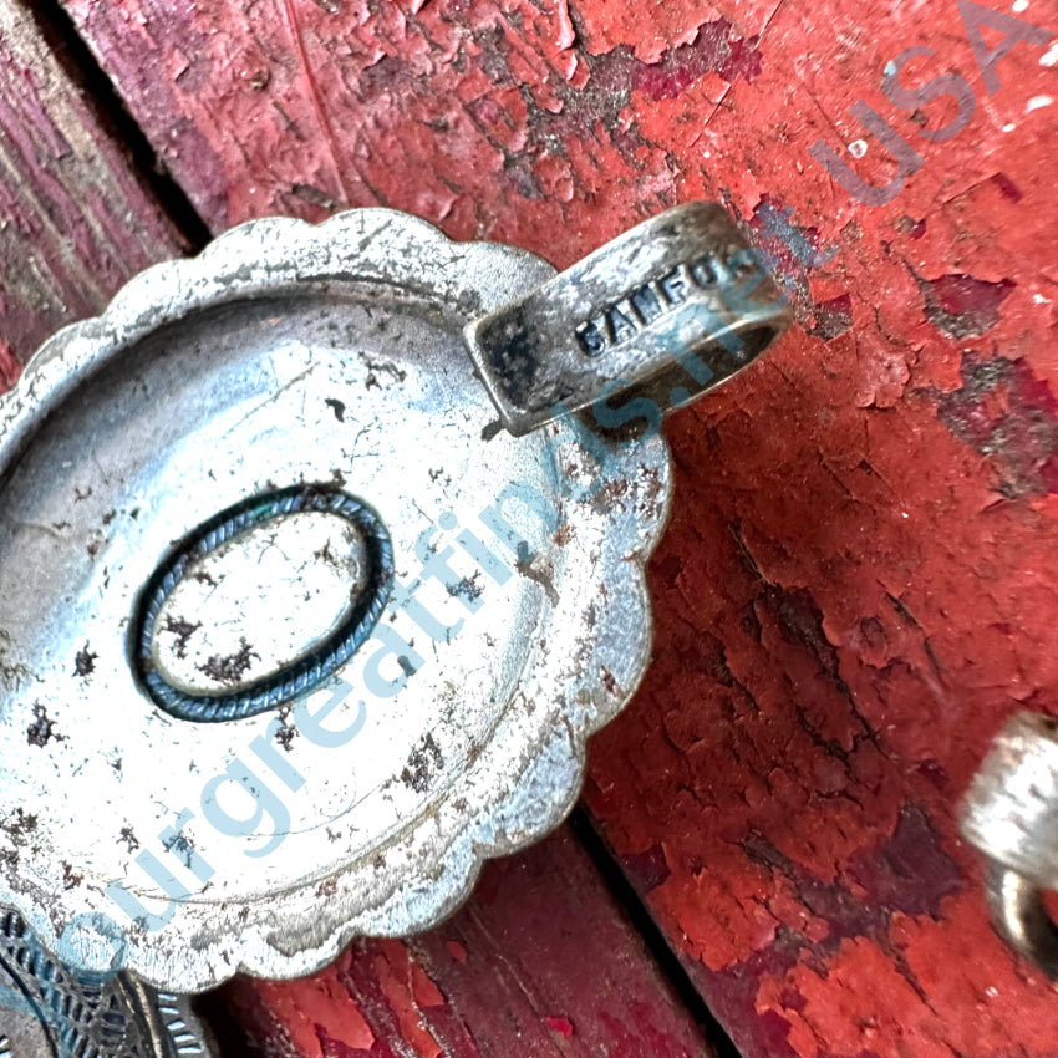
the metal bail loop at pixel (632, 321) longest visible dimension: 0.5 inches
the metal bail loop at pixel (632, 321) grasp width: 0.3 inches
